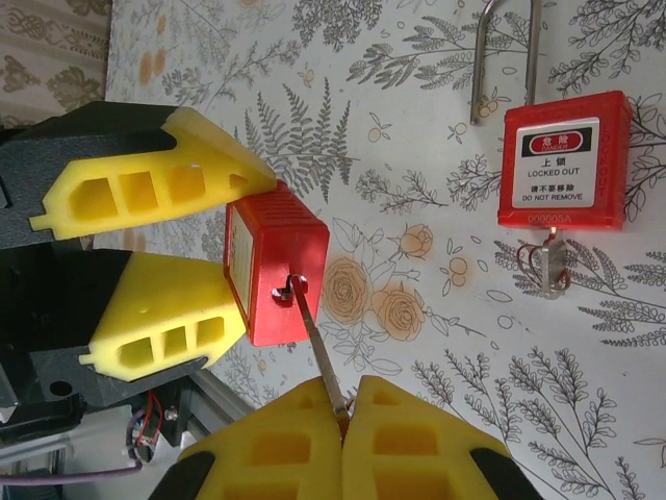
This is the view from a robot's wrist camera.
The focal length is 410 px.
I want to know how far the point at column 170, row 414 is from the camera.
37.4 centimeters, roughly.
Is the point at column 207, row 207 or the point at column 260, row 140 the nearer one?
The point at column 207, row 207 is in front.
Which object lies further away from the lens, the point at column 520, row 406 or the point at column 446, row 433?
It's the point at column 520, row 406.
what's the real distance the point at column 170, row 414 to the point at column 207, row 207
Around 32.3 centimeters, point to point.
